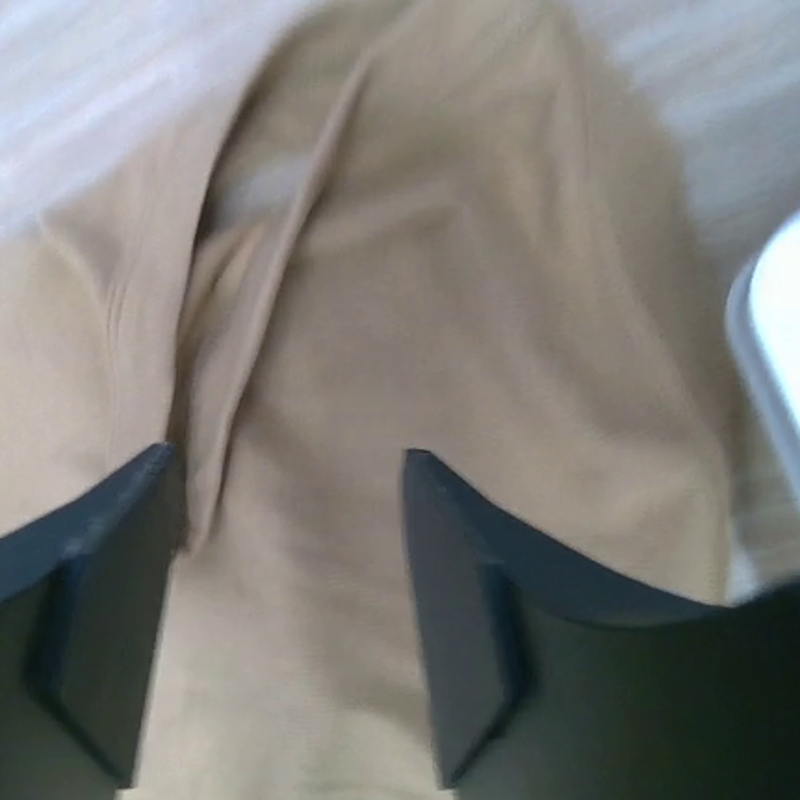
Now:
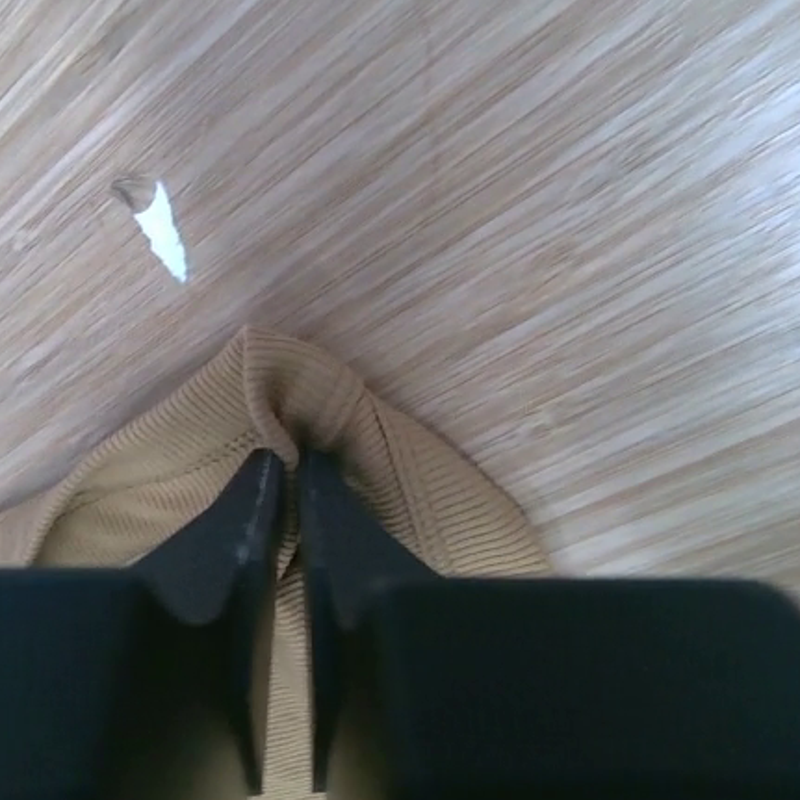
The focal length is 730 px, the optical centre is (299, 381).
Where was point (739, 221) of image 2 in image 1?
out of view
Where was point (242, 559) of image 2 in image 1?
on the gripper
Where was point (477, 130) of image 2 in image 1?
out of view
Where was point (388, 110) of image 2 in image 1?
out of view
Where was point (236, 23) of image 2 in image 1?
out of view
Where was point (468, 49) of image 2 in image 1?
out of view
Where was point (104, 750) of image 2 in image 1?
on the gripper
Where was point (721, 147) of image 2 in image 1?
out of view
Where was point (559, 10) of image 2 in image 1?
out of view
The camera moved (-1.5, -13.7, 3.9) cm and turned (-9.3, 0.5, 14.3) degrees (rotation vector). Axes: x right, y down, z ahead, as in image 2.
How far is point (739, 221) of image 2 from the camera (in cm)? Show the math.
Match in image 1: out of view, so can't triangulate
Estimated depth ≈ 11.7 cm
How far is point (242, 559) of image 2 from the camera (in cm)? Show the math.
Match in image 1: it moves with the camera, so can't triangulate
Estimated depth ≈ 8.9 cm
